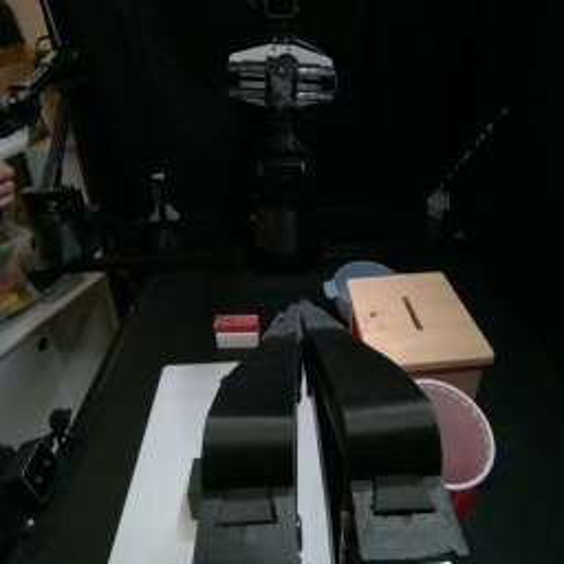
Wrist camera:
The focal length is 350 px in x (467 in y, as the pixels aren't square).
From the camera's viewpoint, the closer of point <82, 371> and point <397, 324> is point <397, 324>.
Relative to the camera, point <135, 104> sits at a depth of 33.4 inches.
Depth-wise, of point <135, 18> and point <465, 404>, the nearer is point <465, 404>.
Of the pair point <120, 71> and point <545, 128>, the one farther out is point <120, 71>.
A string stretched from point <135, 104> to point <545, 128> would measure 34.4 inches.
